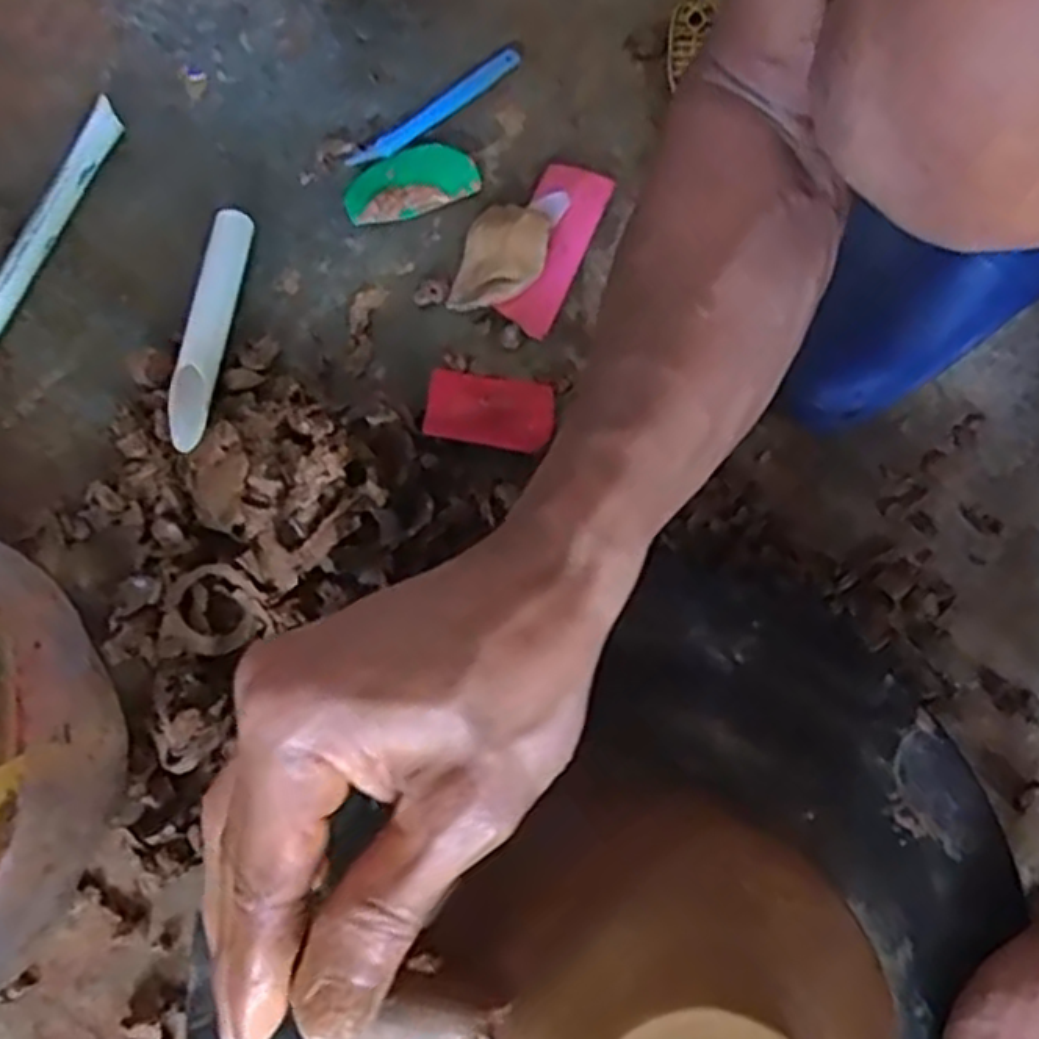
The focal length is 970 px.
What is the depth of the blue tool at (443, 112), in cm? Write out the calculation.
Edges: (353, 166), (519, 49)
True span parallel to the image plane: about 12.8 cm
Apparent span = sqrt((519 - 353)^2 + (166 - 49)^2) = 203 px
Depth = focal length * true span / apparent span = 970 * 12.8 / 203 = 61.2 cm
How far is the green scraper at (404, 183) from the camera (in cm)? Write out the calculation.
Edges: (345, 211), (473, 161)
True span parallel to the image plane: about 8.5 cm
Apparent span = sqrt((473 - 345)^2 + (211 - 161)^2) = 137 px
Depth = focal length * true span / apparent span = 970 * 8.5 / 137 = 60.2 cm
